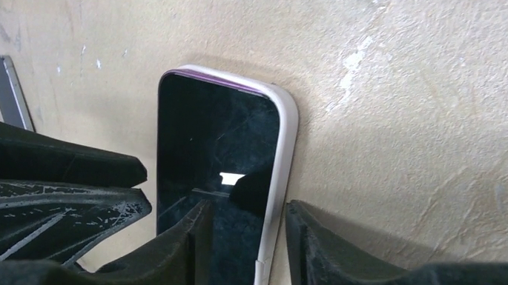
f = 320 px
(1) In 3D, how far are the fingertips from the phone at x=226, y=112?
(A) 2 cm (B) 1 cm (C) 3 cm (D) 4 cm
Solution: (D)
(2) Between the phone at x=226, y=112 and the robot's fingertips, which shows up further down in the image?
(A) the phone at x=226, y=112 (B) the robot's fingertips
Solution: (B)
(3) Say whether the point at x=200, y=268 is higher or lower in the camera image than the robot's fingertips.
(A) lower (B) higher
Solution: (A)
